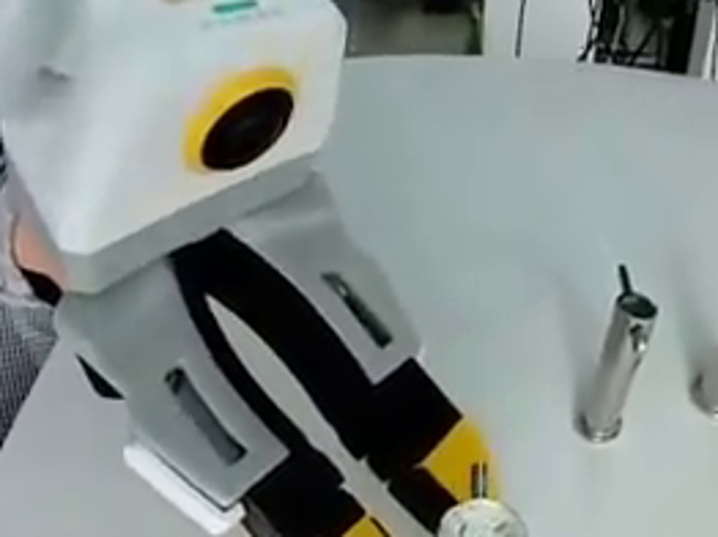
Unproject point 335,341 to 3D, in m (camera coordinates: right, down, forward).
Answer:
(-0.006, 0.019, 0.156)

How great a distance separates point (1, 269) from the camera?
0.153 metres

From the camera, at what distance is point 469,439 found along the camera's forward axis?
0.151m

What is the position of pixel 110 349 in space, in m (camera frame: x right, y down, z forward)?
(-0.059, 0.017, 0.127)

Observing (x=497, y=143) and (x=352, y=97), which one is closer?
(x=497, y=143)

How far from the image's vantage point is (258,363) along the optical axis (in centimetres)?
25.0

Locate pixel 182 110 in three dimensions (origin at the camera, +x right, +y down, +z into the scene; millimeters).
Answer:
(-32, -29, 100)

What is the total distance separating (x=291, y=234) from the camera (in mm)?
163

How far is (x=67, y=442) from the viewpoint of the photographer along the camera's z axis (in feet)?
0.740

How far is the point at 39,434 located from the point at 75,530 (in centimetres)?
5.9

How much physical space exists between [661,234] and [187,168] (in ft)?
0.899

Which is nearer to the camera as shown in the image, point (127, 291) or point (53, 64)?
point (53, 64)

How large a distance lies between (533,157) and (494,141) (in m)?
0.033

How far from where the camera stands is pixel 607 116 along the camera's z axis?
42.2 cm

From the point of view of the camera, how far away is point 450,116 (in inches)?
16.96

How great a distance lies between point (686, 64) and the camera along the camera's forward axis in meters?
0.738

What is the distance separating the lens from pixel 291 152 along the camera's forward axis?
5.51 inches

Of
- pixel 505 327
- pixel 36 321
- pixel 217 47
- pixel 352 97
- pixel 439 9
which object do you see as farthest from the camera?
pixel 439 9

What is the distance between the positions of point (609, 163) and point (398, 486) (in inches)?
11.69

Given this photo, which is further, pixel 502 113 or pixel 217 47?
pixel 502 113

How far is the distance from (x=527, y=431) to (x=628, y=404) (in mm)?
46

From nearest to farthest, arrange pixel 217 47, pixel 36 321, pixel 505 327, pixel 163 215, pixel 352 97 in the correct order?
pixel 217 47 < pixel 163 215 < pixel 505 327 < pixel 36 321 < pixel 352 97

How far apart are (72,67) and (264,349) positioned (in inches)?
6.92
